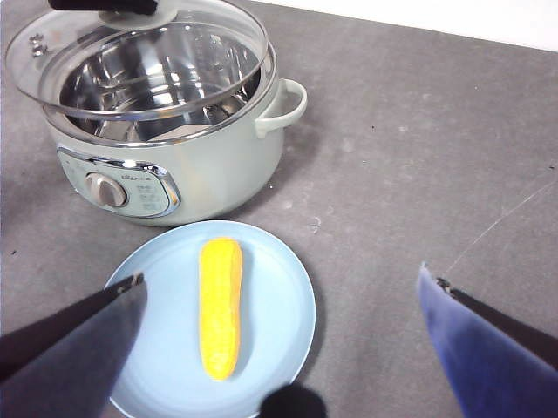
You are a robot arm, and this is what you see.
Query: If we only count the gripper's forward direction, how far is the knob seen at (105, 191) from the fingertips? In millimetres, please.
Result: 224 mm ahead.
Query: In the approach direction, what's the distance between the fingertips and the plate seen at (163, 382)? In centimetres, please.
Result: Still 14.2 cm.
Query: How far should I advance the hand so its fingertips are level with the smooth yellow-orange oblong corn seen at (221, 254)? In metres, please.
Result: About 0.214 m along the axis.
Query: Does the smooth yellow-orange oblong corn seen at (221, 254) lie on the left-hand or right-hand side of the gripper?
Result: The smooth yellow-orange oblong corn seen at (221, 254)? left.
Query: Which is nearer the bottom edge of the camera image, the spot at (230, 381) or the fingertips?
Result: The spot at (230, 381) is closer to the bottom edge than the fingertips.
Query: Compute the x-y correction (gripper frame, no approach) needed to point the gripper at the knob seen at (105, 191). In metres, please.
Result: To center the knob seen at (105, 191) on the tool axis, the gripper moves 0.162 m to the left and 0.043 m down.
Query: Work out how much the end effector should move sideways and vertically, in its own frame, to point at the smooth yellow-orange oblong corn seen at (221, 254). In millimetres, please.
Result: The in-plane displacement from the gripper axis to the smooth yellow-orange oblong corn seen at (221, 254) amounts to 60 mm to the left and 103 mm down.
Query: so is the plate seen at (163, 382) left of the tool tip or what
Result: yep
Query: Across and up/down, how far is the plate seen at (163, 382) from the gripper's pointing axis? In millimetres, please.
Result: The alignment correction needed for the plate seen at (163, 382) in the gripper's frame is 103 mm to the left and 186 mm down.
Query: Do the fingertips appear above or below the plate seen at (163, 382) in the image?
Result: The fingertips appear above the plate seen at (163, 382) in the image.
